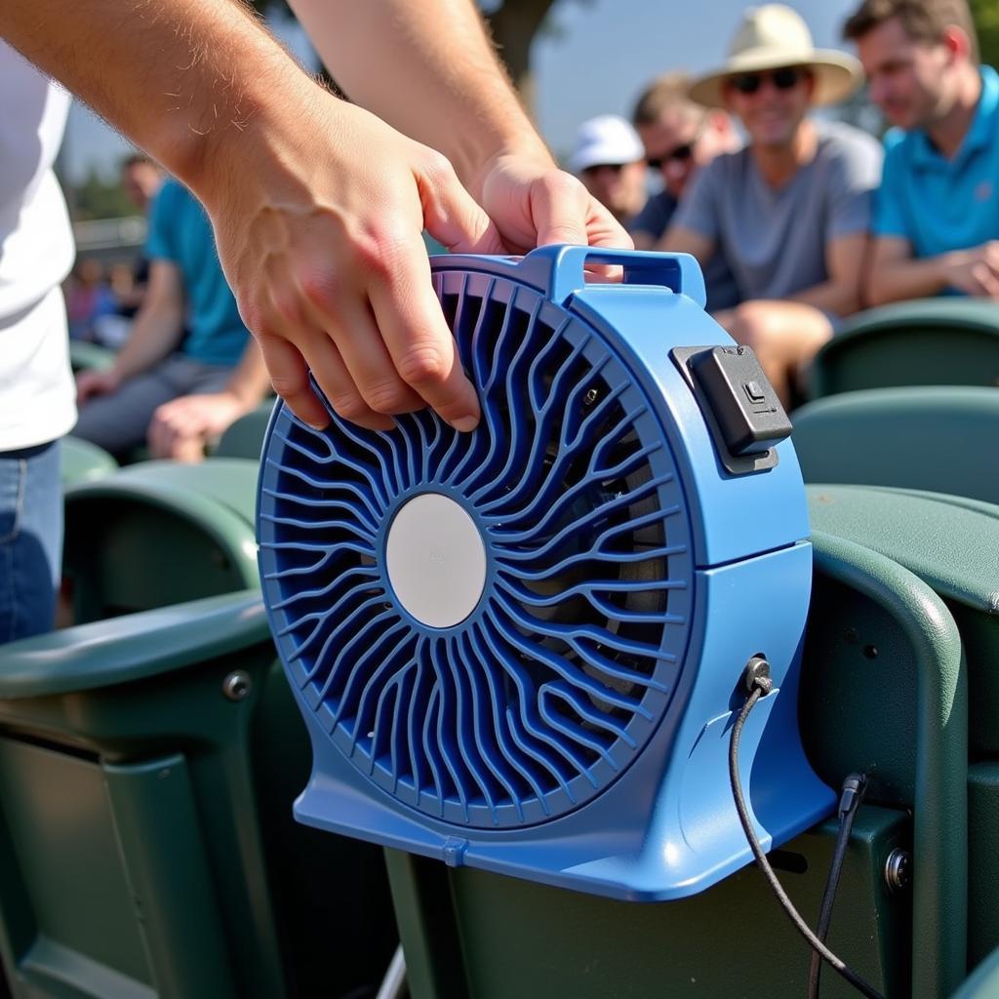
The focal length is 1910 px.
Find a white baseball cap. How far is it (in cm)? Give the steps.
Location: (605, 142)
Edge pixels: (573, 151), (637, 136)
Apparent span = √((637 - 573)² + (151 - 136)²) = 66 px
Physical span ≈ 16.5 cm
Depth = focal length × physical span / apparent span = 1910 × 16.5 / 66 = 477.5 cm
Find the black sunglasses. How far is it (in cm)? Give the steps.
Location: (758, 79)
Edge pixels: (730, 83), (803, 75)
Apparent span = √((803 - 730)² + (83 - 75)²) = 73 px
Physical span ≈ 15.1 cm
Depth = focal length × physical span / apparent span = 1910 × 15.1 / 73 = 395.1 cm
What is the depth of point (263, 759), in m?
2.065
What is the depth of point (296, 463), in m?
1.763
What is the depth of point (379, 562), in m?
1.706
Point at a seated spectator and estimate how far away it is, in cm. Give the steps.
Location: (173, 361)
Edge pixels: (155, 455), (197, 201)
Apparent span = √((197 - 155)² + (455 - 201)²) = 257 px
Physical span ≈ 52.4 cm
Depth = focal length × physical span / apparent span = 1910 × 52.4 / 257 = 389.4 cm
